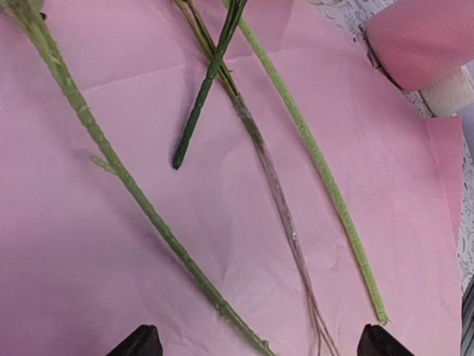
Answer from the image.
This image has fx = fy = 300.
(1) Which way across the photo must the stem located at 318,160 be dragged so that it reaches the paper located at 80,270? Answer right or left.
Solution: Left
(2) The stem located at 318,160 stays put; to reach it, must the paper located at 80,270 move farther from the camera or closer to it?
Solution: Farther
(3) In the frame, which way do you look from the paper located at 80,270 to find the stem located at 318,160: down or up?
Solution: Up
